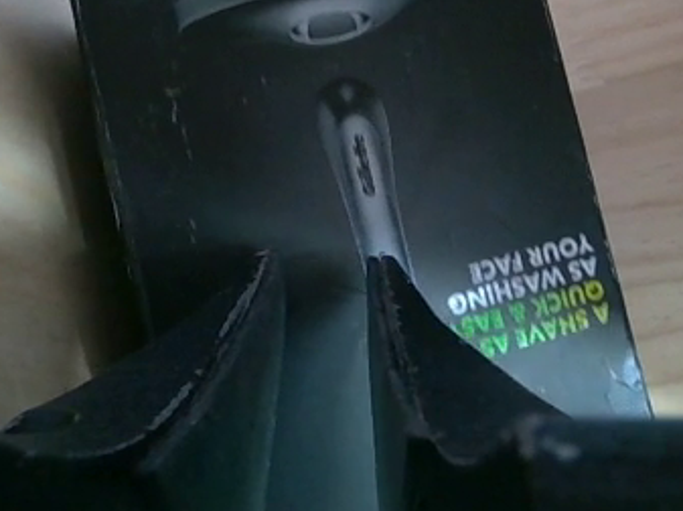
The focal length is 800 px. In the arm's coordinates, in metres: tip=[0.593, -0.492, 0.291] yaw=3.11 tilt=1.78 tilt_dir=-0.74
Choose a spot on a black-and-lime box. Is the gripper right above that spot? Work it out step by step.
Black-and-lime box: at (329, 96)
Going straight down, the gripper lands at: (81, 329)
Offset right in the image ~ -0.031 m (measured in the arm's xy plane; from this camera angle, the point appears right of the landing spot)
Offset up in the image ~ 0.009 m
Image right, in the arm's axes = (cos(yaw), sin(yaw)) = (cos(3.11), sin(3.11)) = (-1.000, 0.032)
Image up, in the arm's axes = (-sin(yaw), cos(yaw)) = (-0.032, -1.000)
Move = offset right * image right + offset up * image up = -0.031 * (-1.000, 0.032) + 0.009 * (-0.032, -1.000) = (0.031, -0.010) m
New position = tip + move = (0.593, -0.492) + (0.031, -0.010) = (0.624, -0.502) m
Length of the move = sqrt(0.031**2 + (-0.010)**2) = 0.033 m
Lined up (within 0.02 m)? 0.033 >= 0.02, so no
